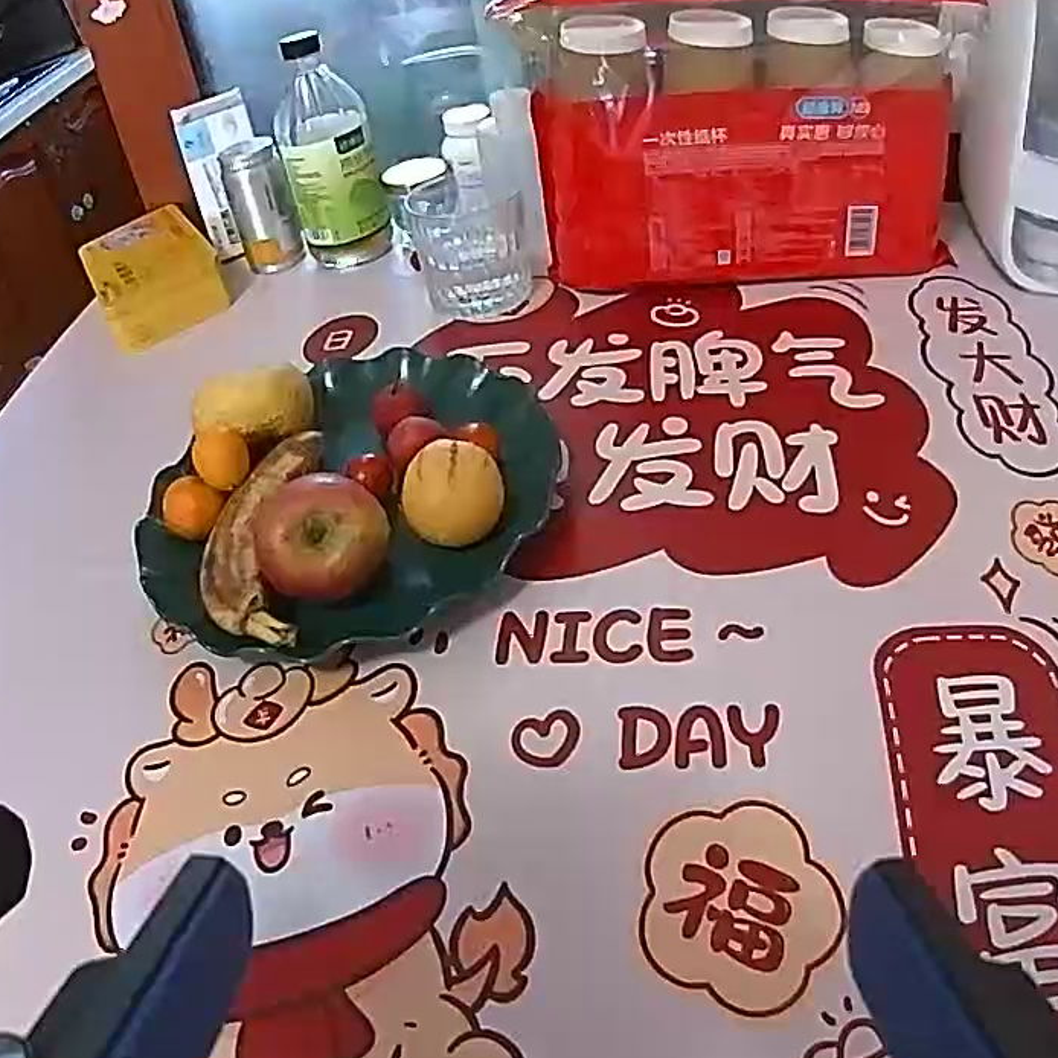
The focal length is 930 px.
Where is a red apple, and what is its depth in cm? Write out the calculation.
Position in the image: (320, 535)
Opposite edges: (253, 537), (389, 537)
Size in pixels = 389 − 253 = 136 px
Real size ≈ 6.6 cm
Distance from the camera = focal length × real size / size in pixels = 930 × 6.6 / 136 = 45.1 cm
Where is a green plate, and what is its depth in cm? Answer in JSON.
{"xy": [423, 577], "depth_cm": 47.3}
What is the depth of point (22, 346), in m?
1.591
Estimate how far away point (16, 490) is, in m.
0.590
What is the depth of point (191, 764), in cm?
42.0
